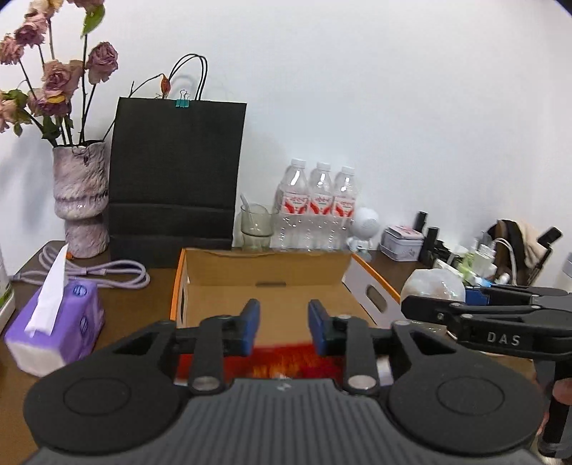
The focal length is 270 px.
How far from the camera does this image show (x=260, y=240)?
608mm

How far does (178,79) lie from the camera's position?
0.468m

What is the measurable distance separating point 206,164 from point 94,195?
240 mm

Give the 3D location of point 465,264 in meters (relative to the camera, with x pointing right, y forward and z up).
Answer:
(0.510, 0.629, -0.071)

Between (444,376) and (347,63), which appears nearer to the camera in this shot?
(444,376)

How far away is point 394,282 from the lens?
59.4 centimetres

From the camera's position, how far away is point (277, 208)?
611mm

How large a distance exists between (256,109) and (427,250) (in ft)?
1.964

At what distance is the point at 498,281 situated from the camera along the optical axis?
0.643 m

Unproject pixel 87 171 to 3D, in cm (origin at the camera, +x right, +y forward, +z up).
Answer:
(-37.7, 39.6, 13.0)

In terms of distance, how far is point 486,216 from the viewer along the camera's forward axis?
33.91 inches

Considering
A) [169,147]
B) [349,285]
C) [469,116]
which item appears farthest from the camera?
[469,116]

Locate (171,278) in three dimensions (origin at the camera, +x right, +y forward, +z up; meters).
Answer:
(-0.213, 0.468, -0.072)

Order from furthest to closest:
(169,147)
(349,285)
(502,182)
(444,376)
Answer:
(502,182) → (349,285) → (169,147) → (444,376)

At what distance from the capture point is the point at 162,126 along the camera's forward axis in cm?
41.7

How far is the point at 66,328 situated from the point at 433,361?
322mm

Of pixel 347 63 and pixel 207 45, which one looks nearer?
pixel 207 45

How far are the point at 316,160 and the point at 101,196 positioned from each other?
19.44 inches

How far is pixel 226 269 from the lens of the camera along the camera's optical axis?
464mm

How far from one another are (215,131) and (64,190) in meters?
0.323

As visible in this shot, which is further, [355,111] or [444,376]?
[355,111]

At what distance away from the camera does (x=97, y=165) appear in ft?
1.363

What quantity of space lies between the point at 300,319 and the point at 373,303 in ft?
0.445
